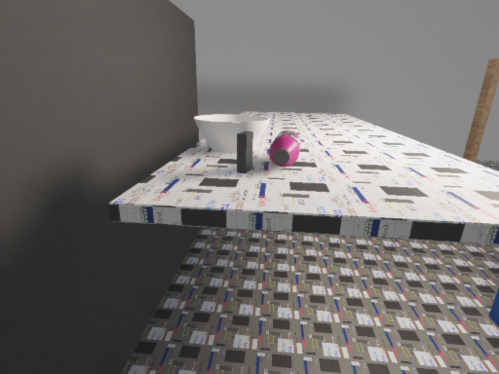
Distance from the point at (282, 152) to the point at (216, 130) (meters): 0.201 metres
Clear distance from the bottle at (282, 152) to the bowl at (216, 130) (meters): 0.042 metres
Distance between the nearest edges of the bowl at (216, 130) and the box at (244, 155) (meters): 0.099 metres
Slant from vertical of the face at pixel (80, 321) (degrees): 0 deg
